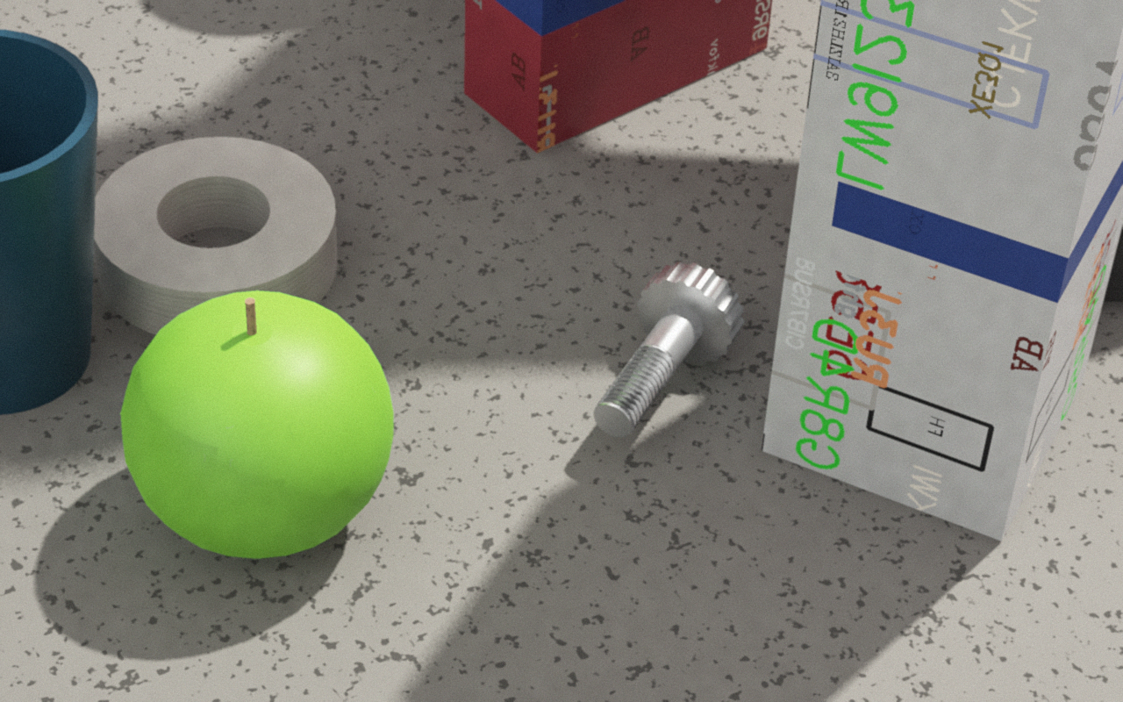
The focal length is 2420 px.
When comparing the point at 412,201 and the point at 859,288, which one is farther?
the point at 412,201

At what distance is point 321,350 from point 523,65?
0.170 meters

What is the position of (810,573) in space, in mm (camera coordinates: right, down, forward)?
(64, 57, 617)

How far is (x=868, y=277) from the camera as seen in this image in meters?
0.593

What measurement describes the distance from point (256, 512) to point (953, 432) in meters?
0.176

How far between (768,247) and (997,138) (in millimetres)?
167

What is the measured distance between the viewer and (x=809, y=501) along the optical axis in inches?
25.04

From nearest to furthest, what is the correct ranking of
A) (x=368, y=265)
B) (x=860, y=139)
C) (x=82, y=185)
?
(x=860, y=139), (x=82, y=185), (x=368, y=265)

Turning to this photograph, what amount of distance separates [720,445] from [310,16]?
0.755ft

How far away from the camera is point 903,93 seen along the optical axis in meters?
0.555

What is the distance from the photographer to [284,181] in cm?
69.6

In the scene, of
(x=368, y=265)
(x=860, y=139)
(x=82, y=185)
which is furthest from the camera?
(x=368, y=265)

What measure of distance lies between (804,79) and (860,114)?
21.2 cm

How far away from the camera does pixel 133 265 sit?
66.6 cm

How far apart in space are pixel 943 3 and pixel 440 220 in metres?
0.220

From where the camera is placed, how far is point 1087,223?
0.571 m

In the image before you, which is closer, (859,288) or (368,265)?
(859,288)

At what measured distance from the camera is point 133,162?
69.9cm

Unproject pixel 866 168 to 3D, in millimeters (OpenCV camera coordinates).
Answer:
(72, -43, 573)

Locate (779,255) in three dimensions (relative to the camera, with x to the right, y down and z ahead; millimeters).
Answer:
(64, -28, 709)

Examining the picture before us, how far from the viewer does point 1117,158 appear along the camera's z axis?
580mm

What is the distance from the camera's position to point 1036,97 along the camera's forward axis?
0.538 m

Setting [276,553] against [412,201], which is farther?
[412,201]
